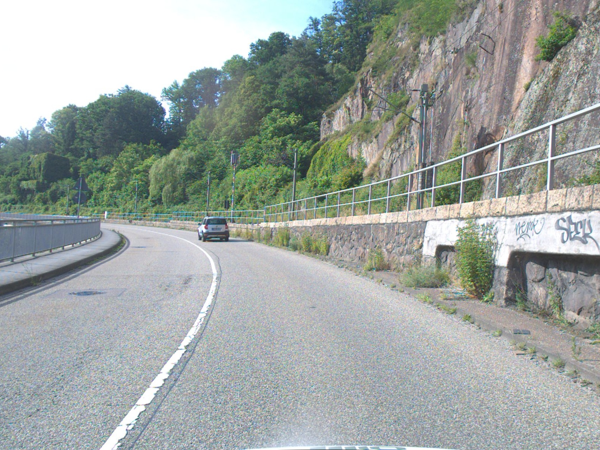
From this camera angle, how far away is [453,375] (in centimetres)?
615

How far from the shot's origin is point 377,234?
1944cm

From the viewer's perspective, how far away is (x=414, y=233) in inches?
628

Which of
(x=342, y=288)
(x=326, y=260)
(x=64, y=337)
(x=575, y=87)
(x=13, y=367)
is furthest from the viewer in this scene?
(x=575, y=87)

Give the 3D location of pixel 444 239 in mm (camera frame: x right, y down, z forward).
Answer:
(3263, 306, 13523)

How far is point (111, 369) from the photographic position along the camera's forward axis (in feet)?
21.6

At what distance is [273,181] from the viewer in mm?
76720

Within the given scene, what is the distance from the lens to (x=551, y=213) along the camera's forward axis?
352 inches

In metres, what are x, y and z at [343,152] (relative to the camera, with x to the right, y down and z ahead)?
(4.11, -6.47, 56.57)

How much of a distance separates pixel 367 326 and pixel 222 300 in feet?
13.5

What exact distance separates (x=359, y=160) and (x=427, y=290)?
41.6m

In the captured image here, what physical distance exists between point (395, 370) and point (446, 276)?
7469mm

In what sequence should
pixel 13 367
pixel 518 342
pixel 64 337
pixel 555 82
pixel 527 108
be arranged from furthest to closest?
pixel 527 108 > pixel 555 82 > pixel 64 337 > pixel 518 342 > pixel 13 367

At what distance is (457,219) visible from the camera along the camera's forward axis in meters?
12.9

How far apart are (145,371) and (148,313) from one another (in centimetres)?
426

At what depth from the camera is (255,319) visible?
9.78 metres

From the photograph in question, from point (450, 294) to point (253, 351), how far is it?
5.23 meters

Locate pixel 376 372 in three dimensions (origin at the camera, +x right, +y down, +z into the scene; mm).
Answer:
(779, 1441, 6173)

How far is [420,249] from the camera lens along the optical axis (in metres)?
15.3

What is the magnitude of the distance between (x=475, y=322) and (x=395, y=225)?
8892 mm

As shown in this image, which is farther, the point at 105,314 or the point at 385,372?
the point at 105,314

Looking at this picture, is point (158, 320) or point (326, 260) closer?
point (158, 320)

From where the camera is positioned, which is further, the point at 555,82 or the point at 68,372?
the point at 555,82
